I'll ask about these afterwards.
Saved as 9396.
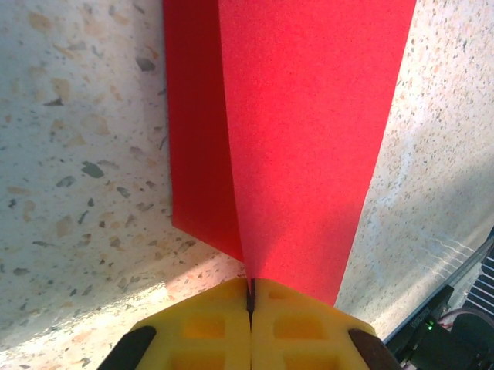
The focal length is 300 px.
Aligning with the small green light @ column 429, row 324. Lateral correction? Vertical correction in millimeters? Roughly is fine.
You'd go 226 mm to the right and 256 mm down.
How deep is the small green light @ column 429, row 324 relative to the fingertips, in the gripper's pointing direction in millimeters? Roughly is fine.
About 190 mm.
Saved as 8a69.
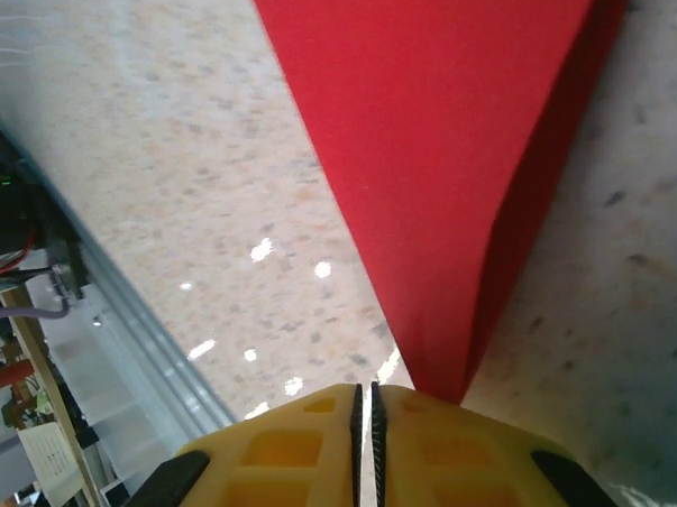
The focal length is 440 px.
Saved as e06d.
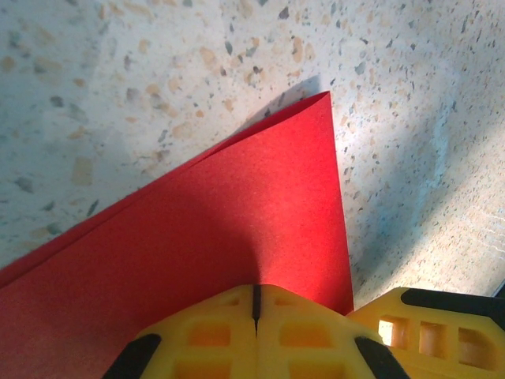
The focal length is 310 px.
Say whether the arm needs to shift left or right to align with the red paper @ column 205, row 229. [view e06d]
That's left.
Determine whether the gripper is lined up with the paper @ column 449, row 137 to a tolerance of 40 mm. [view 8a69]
nope
